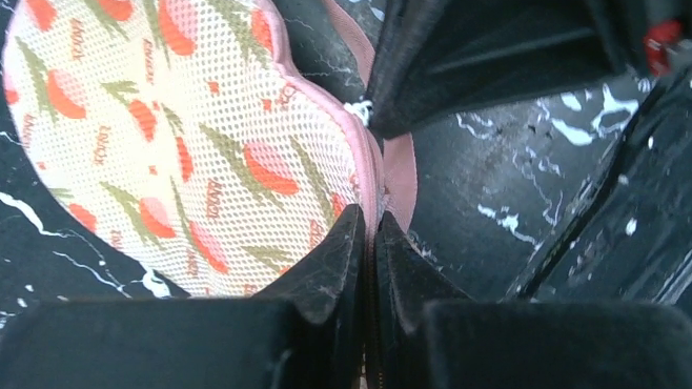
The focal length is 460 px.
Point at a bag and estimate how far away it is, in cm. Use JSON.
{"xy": [203, 158], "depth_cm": 19.9}
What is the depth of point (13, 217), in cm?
28.7
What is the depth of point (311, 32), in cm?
26.5
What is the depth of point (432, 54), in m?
0.127
